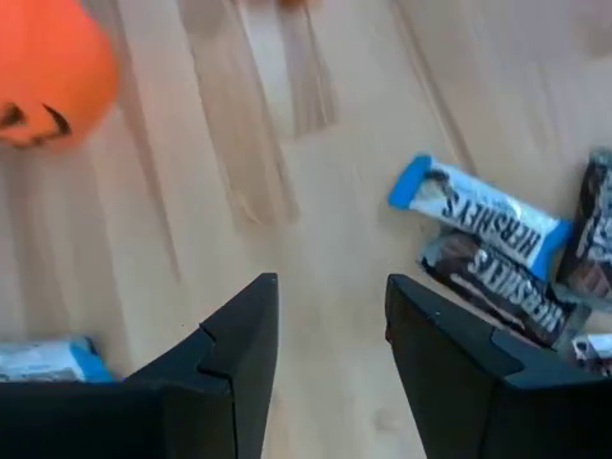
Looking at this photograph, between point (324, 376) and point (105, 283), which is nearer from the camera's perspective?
point (324, 376)

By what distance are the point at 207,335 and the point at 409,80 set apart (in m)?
0.222

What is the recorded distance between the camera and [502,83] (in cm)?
23.7

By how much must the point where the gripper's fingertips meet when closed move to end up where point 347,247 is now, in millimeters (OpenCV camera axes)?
(14, -7, 136)

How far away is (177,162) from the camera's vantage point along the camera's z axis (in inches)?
10.95

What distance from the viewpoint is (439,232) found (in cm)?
23.3

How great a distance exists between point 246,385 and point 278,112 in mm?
222

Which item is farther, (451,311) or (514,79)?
(514,79)

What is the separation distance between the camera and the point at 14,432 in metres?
0.035

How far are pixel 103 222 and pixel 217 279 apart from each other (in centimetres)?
9.4

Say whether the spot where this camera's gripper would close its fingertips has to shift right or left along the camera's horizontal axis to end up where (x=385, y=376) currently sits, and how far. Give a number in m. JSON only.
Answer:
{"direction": "right", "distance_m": 0.034}

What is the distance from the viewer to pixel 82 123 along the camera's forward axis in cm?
28.4

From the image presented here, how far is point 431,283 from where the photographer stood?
232 mm

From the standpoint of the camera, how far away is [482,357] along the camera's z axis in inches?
2.55

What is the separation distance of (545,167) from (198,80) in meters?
0.223

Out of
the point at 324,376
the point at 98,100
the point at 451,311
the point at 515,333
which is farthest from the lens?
the point at 98,100

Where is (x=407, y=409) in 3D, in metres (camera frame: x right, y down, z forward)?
(0.055, 0.099, 0.227)

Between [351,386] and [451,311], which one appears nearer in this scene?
[451,311]

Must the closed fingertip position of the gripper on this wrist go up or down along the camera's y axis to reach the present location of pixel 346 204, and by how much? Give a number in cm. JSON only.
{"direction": "up", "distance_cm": 3.3}

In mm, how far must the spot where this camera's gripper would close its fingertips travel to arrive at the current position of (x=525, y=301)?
143

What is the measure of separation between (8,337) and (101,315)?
78 millimetres

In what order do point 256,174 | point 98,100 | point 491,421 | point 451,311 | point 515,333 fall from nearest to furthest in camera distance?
point 491,421 → point 451,311 → point 515,333 → point 256,174 → point 98,100

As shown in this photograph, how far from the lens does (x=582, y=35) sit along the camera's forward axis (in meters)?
0.231

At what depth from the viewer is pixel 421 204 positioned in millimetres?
226

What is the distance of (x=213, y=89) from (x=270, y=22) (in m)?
0.059

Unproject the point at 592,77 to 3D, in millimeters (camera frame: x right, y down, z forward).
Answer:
(158, -84, 227)

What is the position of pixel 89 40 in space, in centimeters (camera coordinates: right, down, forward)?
(-14.3, -12.5, 27.0)
